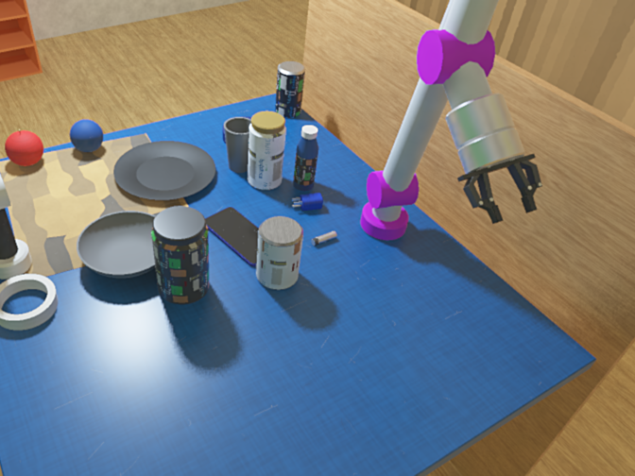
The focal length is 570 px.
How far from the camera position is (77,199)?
1.092 metres

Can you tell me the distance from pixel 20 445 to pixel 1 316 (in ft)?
0.699

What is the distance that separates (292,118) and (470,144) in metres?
0.748

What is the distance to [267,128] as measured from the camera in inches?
42.49

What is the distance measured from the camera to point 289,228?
935 millimetres

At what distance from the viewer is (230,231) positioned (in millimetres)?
1062

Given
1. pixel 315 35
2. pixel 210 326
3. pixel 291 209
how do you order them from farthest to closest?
1. pixel 315 35
2. pixel 291 209
3. pixel 210 326

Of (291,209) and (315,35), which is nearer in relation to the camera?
(291,209)

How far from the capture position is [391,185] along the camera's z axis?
1.032 metres

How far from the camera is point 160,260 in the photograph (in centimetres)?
86.5

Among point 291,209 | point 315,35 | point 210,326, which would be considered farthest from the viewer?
point 315,35

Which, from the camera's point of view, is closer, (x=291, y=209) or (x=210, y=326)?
(x=210, y=326)

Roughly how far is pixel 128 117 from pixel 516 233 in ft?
6.576

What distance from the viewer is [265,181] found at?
1.159 meters

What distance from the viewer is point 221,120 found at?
1.364m

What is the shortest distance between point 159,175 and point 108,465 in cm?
62.5

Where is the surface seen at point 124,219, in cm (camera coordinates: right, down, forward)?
(-35.6, -3.4, 102.4)

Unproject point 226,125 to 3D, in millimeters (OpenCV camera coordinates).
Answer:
(-190, -235, 1169)

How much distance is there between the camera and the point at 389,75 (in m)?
1.237

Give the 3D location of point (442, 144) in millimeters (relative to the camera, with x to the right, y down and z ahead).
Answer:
(253, -191, 1173)

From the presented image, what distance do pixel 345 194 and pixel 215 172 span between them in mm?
281

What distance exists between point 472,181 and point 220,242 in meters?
0.502

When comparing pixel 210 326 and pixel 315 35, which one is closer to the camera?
pixel 210 326
